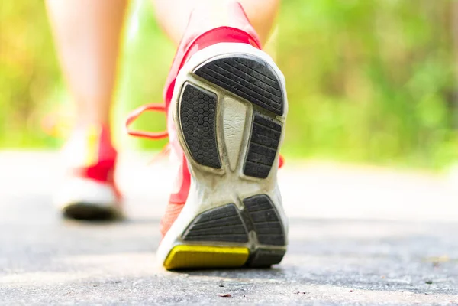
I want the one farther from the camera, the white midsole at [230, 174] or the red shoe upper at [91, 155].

the red shoe upper

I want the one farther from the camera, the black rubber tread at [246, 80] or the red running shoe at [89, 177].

the red running shoe

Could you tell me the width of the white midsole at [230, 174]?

about 0.076 metres

